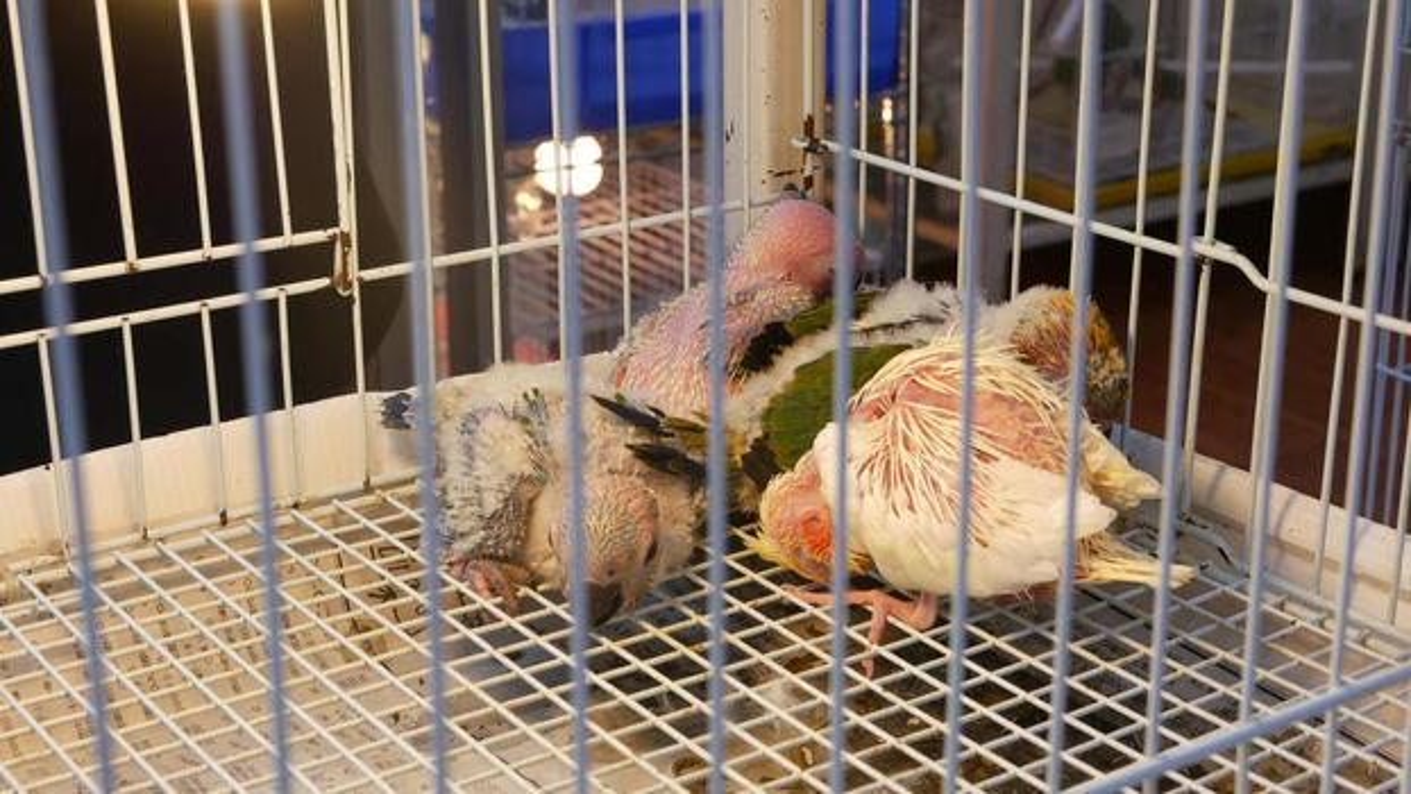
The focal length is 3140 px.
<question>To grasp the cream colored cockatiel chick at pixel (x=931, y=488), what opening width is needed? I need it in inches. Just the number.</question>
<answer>3.4</answer>
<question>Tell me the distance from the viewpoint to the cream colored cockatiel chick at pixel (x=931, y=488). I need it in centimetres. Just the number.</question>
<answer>91.9</answer>
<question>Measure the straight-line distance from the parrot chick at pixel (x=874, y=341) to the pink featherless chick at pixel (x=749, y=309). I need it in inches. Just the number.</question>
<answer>1.8</answer>
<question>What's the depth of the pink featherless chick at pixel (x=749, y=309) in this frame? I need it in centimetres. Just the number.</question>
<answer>104.2</answer>
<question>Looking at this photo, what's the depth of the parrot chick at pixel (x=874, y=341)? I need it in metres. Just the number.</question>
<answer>1.023</answer>
